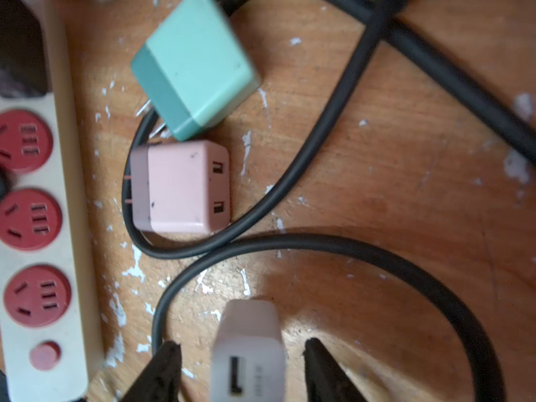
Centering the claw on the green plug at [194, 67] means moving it 0.02 m left and 0.09 m up.
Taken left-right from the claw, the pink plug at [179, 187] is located 0.03 m left.
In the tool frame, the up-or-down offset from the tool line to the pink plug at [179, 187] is 0.05 m up.
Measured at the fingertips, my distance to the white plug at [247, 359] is 0.01 m.
